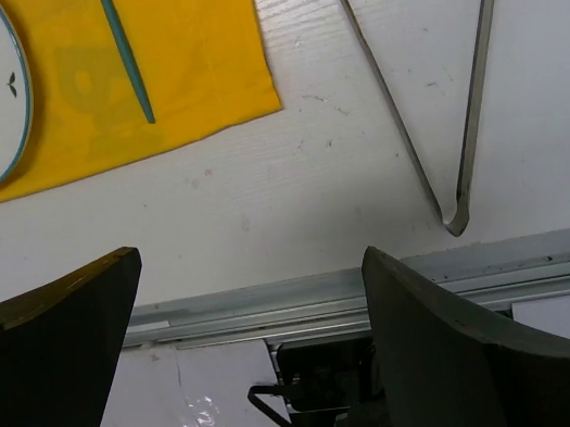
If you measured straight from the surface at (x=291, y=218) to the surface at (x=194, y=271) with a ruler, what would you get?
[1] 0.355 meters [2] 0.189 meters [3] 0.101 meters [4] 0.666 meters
[3] 0.101 meters

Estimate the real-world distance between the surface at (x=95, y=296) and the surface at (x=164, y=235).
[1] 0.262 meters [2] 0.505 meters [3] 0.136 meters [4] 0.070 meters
[1] 0.262 meters

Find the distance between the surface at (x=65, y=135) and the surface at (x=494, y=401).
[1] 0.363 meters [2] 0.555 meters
[1] 0.363 meters

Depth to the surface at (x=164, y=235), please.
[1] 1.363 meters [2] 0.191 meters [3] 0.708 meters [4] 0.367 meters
[4] 0.367 meters

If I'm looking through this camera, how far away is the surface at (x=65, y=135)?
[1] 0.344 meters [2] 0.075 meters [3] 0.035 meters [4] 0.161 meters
[1] 0.344 meters

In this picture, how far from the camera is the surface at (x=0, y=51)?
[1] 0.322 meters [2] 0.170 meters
[1] 0.322 meters

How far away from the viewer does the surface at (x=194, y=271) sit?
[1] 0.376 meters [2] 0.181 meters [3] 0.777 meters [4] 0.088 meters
[1] 0.376 meters

